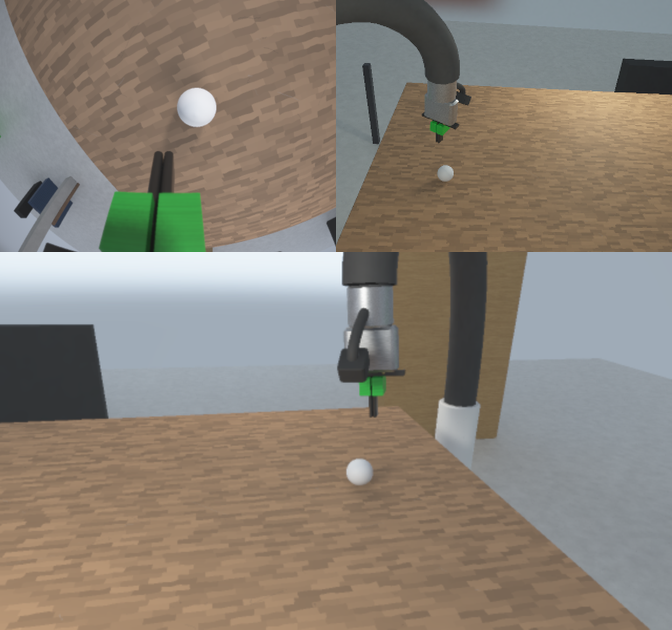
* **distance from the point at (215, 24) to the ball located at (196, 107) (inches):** 3
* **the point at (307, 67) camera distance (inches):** 6
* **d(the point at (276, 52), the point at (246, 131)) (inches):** 4
